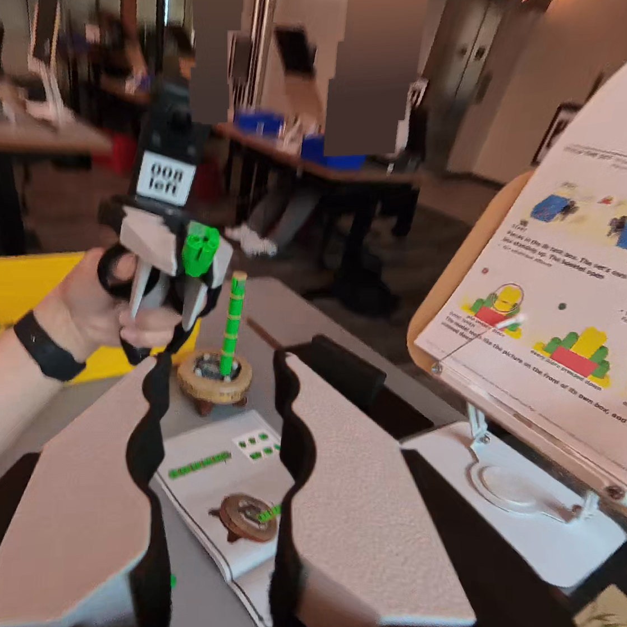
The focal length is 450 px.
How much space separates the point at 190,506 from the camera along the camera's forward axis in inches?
17.05

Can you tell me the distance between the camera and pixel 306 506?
7.7cm

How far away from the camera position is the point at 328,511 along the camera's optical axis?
77 mm

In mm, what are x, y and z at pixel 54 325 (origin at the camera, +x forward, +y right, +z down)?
(335, -209, 9)

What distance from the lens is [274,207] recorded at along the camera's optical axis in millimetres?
3308

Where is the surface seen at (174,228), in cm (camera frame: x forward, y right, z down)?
(32.0, -10.0, -5.8)

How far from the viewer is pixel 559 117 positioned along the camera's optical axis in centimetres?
309.8

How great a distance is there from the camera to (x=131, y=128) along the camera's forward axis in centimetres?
466.3

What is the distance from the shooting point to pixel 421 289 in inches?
132.49

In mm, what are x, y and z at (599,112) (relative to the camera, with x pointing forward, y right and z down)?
(526, 256, -177)

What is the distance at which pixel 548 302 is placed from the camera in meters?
0.499

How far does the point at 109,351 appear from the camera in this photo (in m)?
0.575
